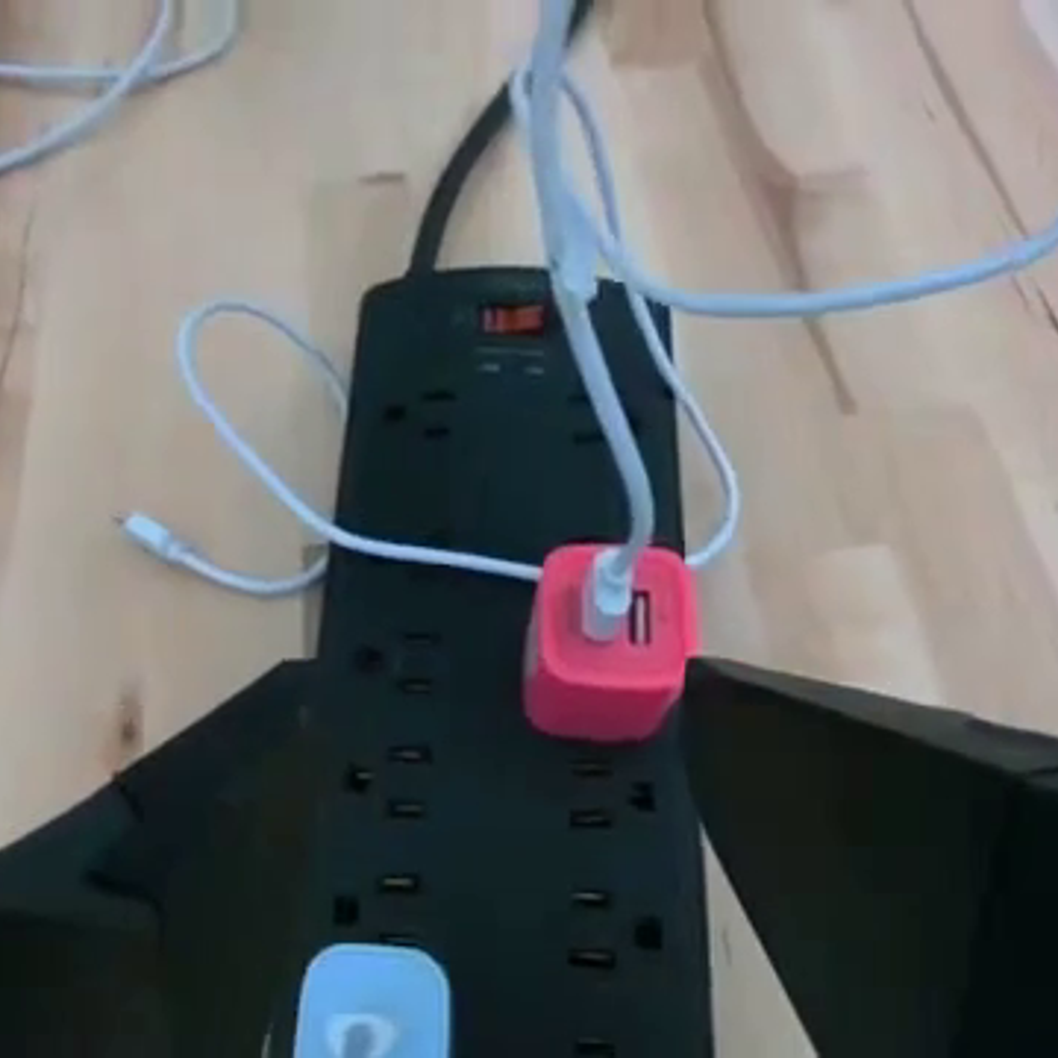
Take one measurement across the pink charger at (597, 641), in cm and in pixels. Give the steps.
Real size ≈ 3.5 cm
Endpoints: (529, 634), (693, 652)
Apparent size = √((693 - 529)² + (652 - 634)²) = 165 px
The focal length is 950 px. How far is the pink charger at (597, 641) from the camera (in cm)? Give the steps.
Distance = focal length × real size / apparent size = 950 × 3.5 / 165 = 20.2 cm
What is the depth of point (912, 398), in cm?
30.9
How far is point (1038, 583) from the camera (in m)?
0.277
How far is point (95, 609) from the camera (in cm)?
28.4
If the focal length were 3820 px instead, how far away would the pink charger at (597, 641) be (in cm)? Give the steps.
Distance = focal length × real size / apparent size = 3820 × 3.5 / 165 = 81.0 cm
